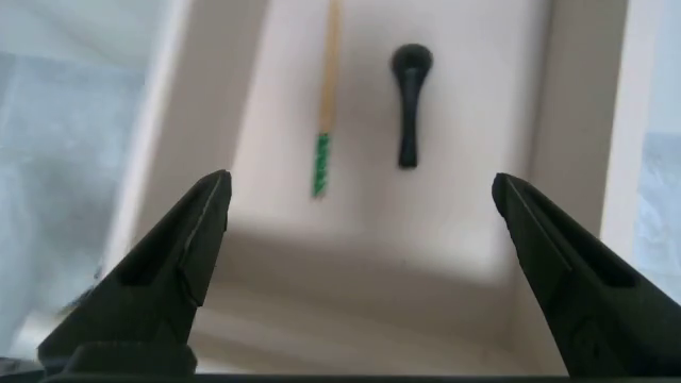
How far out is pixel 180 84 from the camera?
29.1cm

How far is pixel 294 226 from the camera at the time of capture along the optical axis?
1.281 feet

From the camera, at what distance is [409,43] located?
0.40m

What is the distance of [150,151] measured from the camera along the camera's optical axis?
10.71 inches

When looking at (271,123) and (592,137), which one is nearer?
(592,137)

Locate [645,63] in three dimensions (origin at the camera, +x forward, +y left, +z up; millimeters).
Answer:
(275, -242, 101)

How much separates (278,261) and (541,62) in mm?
368

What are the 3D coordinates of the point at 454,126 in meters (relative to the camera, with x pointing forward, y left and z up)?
(0.390, -0.129, 0.072)

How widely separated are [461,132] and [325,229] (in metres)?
0.18

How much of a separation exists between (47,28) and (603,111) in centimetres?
78.8

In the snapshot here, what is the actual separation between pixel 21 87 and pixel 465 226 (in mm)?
1166

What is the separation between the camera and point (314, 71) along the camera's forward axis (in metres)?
0.41

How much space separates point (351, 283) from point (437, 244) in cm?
10.2

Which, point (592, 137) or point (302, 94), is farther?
point (302, 94)

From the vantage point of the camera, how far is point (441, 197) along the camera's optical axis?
38.2 centimetres

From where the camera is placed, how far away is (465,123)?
0.39m

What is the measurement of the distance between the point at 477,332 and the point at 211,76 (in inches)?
14.58

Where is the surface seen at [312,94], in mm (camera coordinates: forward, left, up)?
(410, 32, 113)

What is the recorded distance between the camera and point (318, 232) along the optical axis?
387 mm

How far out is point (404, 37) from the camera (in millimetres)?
399
